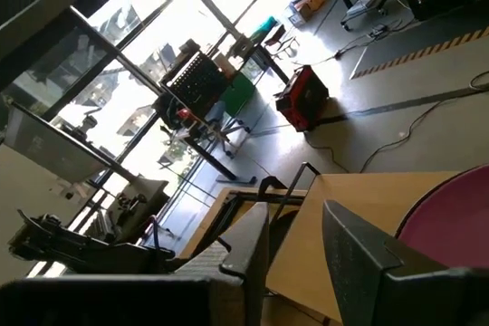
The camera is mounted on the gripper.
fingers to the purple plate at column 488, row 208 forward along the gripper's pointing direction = 144 mm
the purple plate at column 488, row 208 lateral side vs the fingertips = right
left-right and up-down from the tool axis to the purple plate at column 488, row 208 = right 196 mm, then down 79 mm
